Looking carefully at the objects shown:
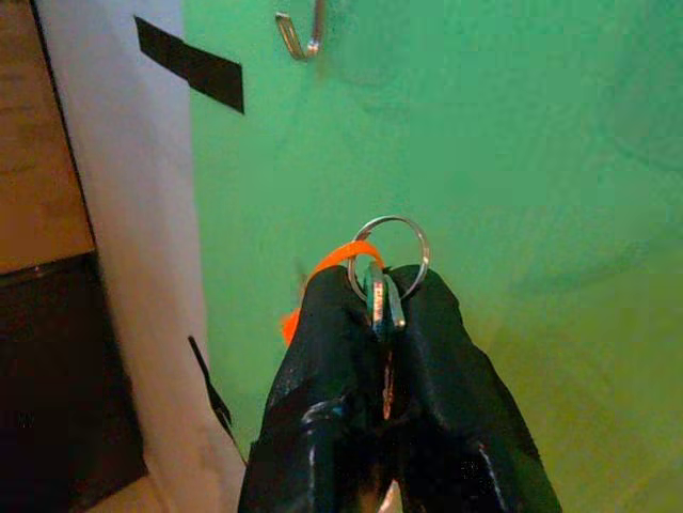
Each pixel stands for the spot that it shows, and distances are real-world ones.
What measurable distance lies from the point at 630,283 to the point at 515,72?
0.047 metres

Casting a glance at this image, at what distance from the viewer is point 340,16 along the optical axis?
0.377 feet

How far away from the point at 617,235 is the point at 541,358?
33mm

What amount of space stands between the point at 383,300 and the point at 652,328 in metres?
0.051

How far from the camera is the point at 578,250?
0.282ft

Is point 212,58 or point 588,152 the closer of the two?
point 588,152

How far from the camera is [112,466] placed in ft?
2.805

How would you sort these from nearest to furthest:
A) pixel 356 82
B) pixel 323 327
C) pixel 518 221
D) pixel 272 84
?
pixel 323 327 → pixel 518 221 → pixel 356 82 → pixel 272 84

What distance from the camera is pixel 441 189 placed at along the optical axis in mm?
104

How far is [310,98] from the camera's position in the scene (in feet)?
0.440

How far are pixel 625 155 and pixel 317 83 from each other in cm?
8.7

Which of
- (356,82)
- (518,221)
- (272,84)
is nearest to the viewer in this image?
(518,221)

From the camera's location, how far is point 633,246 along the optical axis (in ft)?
0.255

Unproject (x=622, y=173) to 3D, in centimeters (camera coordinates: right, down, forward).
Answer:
(5.0, -1.4, 7.5)

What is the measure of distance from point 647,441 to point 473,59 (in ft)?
0.288

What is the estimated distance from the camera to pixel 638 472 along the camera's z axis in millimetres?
90

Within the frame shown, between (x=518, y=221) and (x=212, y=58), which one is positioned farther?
(x=212, y=58)

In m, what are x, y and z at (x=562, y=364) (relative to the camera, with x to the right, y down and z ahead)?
(0.050, 0.025, 0.095)

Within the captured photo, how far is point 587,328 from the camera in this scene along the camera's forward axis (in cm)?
8.9

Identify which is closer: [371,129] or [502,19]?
[502,19]

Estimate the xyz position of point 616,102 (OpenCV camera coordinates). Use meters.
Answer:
(0.048, -0.026, 0.073)

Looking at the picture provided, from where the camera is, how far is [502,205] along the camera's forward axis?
0.311 ft
